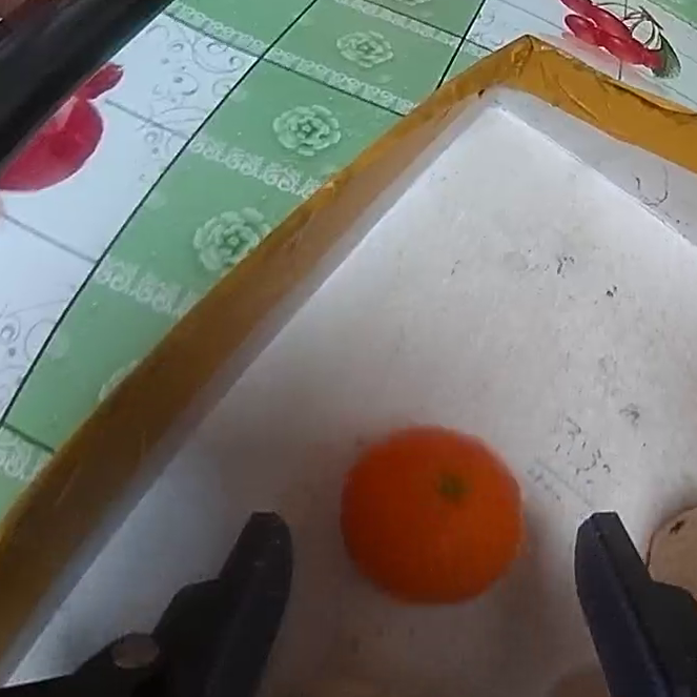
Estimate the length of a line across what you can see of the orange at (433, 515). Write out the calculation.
Real size ≈ 3.3 cm
Edges: (342, 515), (520, 515)
Size in pixels = 520 − 342 = 178 px
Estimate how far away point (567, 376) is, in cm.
16.8
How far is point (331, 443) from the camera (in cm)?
13.9
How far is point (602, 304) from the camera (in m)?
0.18
